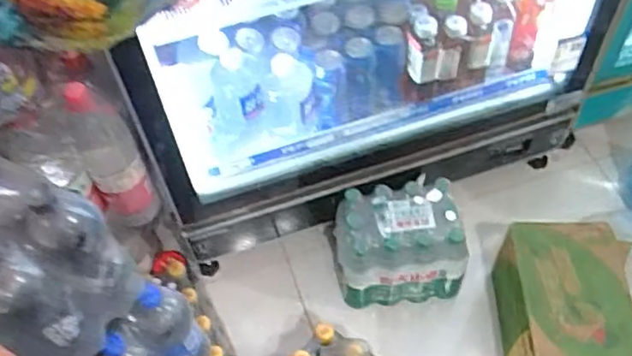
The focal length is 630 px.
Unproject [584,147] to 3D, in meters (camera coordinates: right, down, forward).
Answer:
(0.669, -0.076, 1.582)

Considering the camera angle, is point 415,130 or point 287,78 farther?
point 415,130

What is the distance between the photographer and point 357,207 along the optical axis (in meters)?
1.229

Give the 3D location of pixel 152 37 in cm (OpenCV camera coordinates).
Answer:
(-26.2, -22.5, 101.6)

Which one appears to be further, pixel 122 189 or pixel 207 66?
pixel 207 66

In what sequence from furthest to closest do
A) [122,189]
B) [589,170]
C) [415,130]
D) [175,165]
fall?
1. [589,170]
2. [415,130]
3. [175,165]
4. [122,189]

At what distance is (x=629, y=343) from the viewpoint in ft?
3.513

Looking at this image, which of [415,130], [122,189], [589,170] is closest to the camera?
[122,189]

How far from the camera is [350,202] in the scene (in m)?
1.241

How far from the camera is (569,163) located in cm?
153.8

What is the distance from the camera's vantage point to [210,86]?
3.830ft

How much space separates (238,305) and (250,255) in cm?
11.2

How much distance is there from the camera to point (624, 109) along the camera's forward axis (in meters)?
1.555

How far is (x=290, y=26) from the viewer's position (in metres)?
1.156

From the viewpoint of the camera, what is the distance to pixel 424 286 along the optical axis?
129.5 centimetres

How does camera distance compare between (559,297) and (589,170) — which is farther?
(589,170)

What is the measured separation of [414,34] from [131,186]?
55.9cm

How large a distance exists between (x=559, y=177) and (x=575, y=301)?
1.527 feet

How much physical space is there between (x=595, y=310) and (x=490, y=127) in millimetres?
420

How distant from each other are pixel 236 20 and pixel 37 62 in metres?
0.322

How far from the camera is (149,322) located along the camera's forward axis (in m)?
0.865

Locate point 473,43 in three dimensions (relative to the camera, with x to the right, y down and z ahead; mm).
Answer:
(296, -254, 1194)

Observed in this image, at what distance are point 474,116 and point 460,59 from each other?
0.482 ft
